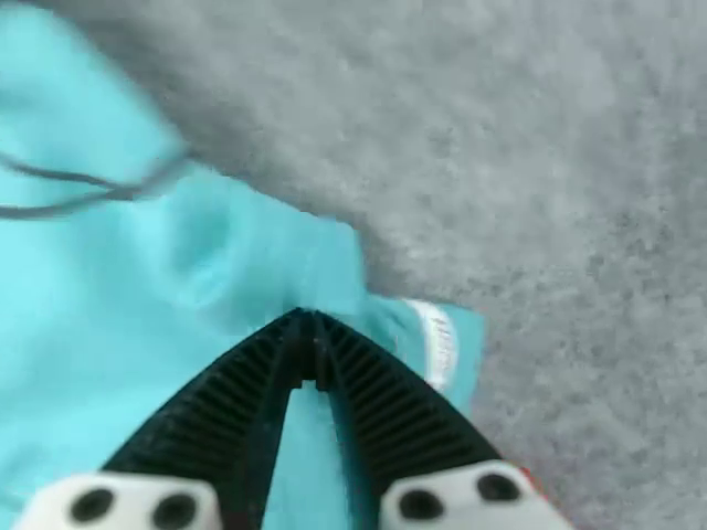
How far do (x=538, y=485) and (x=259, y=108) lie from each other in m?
0.157

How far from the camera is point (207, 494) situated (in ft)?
0.241

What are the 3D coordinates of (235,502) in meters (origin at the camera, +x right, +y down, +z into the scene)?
(-0.017, 0.038, 0.078)

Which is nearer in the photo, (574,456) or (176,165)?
(176,165)

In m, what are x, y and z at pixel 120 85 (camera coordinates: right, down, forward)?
(-0.053, -0.040, 0.117)

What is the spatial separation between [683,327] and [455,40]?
113 mm

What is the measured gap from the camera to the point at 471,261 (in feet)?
0.470

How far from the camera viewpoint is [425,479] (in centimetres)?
7.8

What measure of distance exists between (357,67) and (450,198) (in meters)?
0.042

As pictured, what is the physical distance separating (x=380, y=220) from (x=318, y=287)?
0.082ft

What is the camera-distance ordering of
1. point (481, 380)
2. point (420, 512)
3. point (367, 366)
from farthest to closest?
point (481, 380) > point (367, 366) > point (420, 512)

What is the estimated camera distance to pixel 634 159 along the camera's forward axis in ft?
0.443

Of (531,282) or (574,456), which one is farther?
(574,456)

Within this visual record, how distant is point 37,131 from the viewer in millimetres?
118

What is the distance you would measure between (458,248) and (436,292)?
0.047ft

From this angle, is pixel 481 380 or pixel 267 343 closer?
pixel 267 343

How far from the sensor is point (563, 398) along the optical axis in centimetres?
16.3

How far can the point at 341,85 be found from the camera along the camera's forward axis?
0.408 feet

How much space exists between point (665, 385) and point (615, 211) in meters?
0.066

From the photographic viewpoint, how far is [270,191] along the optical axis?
13.2 centimetres

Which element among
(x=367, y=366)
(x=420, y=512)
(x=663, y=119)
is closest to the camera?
(x=420, y=512)

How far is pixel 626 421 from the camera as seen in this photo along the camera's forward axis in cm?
16.9

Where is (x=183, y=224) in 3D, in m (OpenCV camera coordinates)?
(-0.041, -0.008, 0.126)
